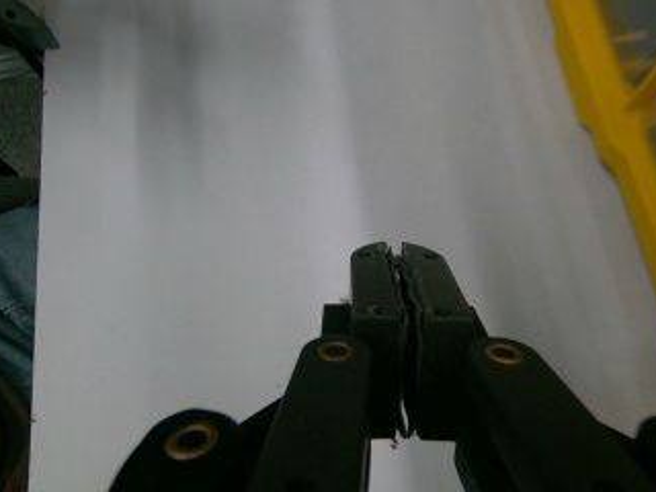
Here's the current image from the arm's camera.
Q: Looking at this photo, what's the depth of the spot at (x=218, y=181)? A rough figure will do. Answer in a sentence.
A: It's about 0.26 metres away.
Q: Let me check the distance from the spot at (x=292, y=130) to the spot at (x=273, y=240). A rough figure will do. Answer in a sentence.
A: It comes to 0.07 metres.
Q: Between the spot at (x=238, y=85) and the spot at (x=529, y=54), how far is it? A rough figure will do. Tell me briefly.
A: Close to 0.17 metres.
